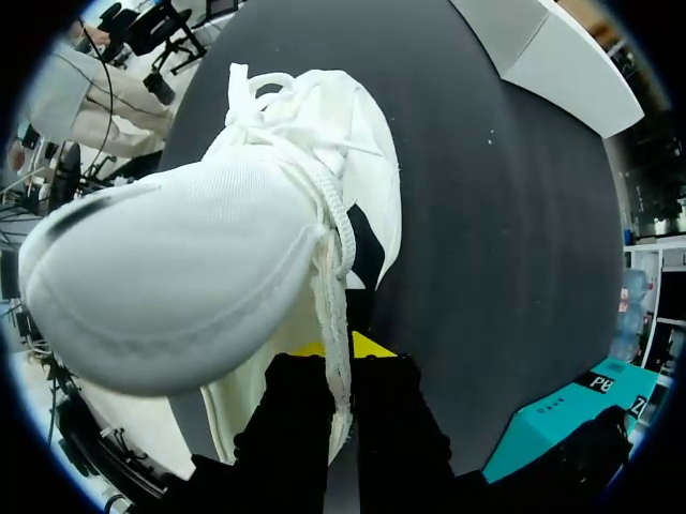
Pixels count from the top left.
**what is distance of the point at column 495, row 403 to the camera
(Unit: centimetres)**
Looks like 15.7 cm.

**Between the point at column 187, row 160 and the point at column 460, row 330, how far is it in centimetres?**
30.1 cm

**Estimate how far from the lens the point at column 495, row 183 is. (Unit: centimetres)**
16.6 cm, roughly.

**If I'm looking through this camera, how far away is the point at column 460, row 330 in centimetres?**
I'd estimate 16.2 cm.

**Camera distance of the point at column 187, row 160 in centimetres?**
It's roughly 17.7 cm from the lens.

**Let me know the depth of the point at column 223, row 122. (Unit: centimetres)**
Looks like 17.7 cm.

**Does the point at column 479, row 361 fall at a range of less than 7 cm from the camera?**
No.

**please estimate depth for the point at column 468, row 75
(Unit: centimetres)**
About 17.1 cm.

